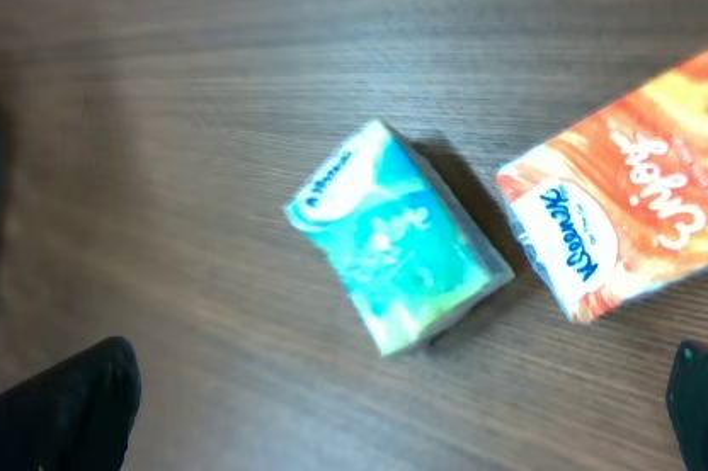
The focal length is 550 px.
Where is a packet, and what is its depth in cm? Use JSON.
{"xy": [668, 184], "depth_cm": 14.9}
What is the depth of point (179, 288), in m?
0.286
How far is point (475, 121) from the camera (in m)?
0.213
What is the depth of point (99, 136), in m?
0.339
